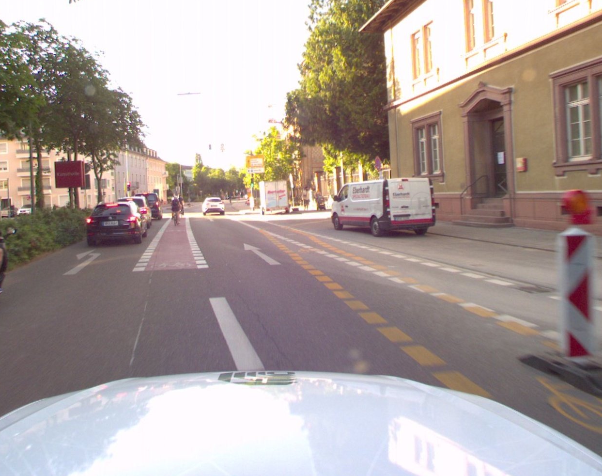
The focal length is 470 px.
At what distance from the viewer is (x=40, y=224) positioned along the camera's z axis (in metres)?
14.3

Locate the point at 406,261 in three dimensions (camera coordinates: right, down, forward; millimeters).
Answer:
(2280, 466, 10897)

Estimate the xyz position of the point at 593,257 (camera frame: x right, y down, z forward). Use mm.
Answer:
(2374, 136, 4193)

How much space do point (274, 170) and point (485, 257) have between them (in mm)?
37376

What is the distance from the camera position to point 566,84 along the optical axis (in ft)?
46.4

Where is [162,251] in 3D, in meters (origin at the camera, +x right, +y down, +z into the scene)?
(-4.06, 0.37, 13.35)

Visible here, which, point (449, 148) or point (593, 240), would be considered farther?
point (449, 148)

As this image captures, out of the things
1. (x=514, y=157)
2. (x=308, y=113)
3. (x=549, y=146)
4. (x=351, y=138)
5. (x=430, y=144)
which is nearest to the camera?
(x=549, y=146)

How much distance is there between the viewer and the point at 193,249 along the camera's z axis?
44.5ft

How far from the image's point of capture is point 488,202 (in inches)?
731

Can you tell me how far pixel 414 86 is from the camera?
22487 millimetres

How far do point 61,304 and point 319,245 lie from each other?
8.64m

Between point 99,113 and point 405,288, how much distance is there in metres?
16.5

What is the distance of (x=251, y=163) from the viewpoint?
43.4 meters

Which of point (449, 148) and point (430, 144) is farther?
point (430, 144)

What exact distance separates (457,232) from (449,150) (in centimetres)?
537

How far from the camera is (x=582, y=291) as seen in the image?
4.29 m

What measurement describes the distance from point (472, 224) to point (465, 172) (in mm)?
2679

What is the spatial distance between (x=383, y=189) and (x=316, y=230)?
15.6ft

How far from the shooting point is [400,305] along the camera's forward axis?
670cm

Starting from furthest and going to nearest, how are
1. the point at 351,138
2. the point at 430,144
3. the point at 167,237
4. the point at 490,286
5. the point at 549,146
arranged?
the point at 351,138 > the point at 430,144 > the point at 167,237 > the point at 549,146 > the point at 490,286

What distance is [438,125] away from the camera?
21.2 meters

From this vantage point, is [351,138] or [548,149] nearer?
[548,149]
